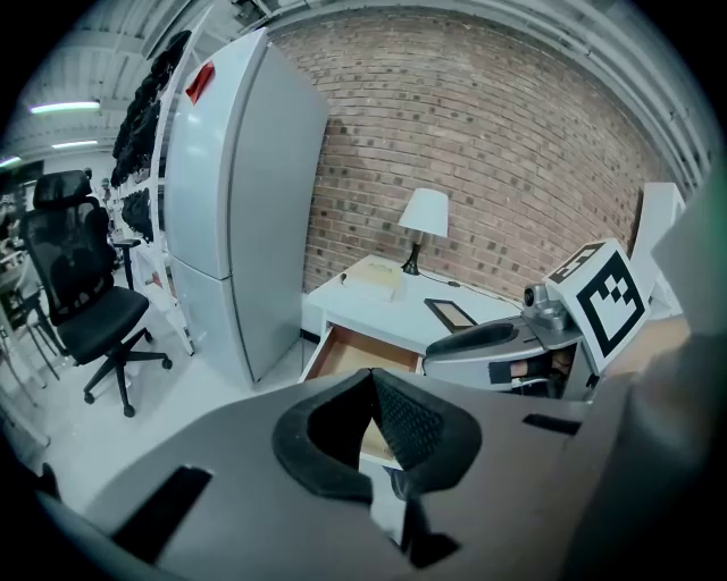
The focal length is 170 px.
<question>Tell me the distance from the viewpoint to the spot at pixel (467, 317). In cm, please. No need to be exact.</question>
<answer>46 centimetres.</answer>
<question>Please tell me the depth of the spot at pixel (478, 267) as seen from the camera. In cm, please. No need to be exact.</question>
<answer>Close to 81 centimetres.</answer>
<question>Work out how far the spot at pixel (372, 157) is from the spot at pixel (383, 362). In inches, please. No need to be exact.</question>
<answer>~37 inches</answer>
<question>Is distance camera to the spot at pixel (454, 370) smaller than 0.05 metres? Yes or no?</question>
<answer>No.</answer>
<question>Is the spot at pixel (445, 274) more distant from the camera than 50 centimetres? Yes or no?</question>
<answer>Yes.</answer>
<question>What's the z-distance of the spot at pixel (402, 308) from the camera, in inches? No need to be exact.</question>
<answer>Close to 18 inches.</answer>
